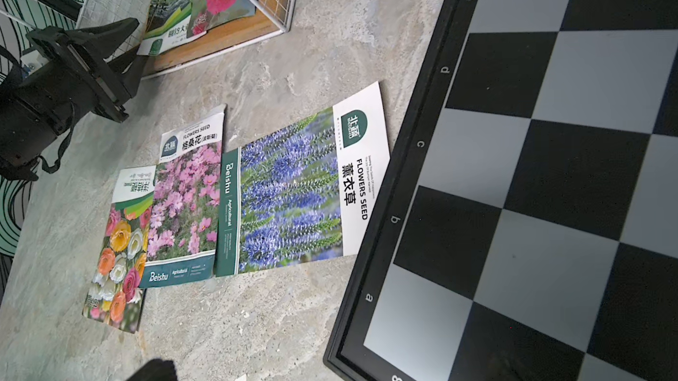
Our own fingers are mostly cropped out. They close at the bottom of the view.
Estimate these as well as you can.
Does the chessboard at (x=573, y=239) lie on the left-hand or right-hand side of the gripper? right
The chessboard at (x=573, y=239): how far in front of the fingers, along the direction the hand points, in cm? about 4 cm
